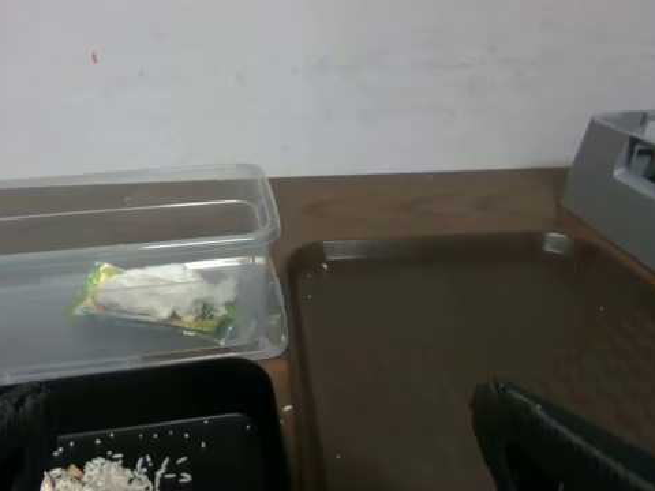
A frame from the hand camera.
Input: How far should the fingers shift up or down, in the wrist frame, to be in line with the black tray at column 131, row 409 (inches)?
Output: down by 5.5 inches
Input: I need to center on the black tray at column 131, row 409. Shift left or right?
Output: left
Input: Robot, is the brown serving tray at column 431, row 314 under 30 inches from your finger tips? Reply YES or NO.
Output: YES
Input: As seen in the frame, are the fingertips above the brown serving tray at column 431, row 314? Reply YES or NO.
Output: NO
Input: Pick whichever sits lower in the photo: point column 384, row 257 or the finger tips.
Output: the finger tips
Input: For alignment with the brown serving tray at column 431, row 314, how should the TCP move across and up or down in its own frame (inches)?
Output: right by 5.4 inches; down by 5.3 inches
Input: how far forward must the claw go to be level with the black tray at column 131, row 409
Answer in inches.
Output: 5.2 inches
